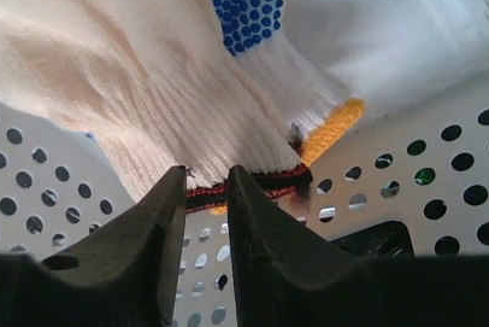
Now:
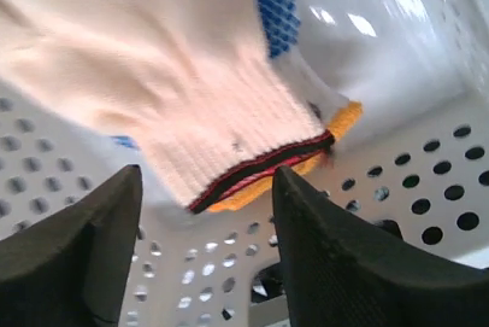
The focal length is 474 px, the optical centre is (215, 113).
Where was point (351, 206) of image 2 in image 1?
[355, 201]
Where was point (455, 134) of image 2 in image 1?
[481, 121]
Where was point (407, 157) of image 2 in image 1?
[422, 146]
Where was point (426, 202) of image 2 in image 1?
[442, 204]
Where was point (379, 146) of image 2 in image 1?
[391, 130]
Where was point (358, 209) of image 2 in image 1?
[363, 204]
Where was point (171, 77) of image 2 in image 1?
[118, 73]
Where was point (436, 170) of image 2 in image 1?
[455, 165]
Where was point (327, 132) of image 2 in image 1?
moved
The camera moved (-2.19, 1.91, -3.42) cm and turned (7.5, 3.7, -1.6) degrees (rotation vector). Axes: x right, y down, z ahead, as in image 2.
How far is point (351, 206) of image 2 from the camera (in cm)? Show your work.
In image 1: (355, 201)
Lens distortion: small
Without the rotation = (355, 201) rotated by (-7.5, -3.7, 1.6) degrees = (323, 269)
Shift in y = 269 − 206 = 63 px
Pixels from centre = 269 − 113 = 156 px
Depth = (focal length × move down − pixels from centre × move ahead) / shift = (474 × 1.91 − 156 × (-3.42)) / 63 = (905.34 − (-533.52)) / 63 = 1438.86 / 63 = 22.8 cm
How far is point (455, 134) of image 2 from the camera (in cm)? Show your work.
In image 1: (481, 121)
Lens distortion: small
Without the rotation = (481, 121) rotated by (-7.5, -3.7, 1.6) degrees = (444, 189)
Shift in y = 189 − 134 = 55 px
Pixels from centre = 189 − 113 = 76 px
Depth = (focal length × move down − pixels from centre × move ahead) / shift = (474 × 1.91 − 76 × (-3.42)) / 55 = (905.34 − (-259.92)) / 55 = 1165.26 / 55 = 21.2 cm
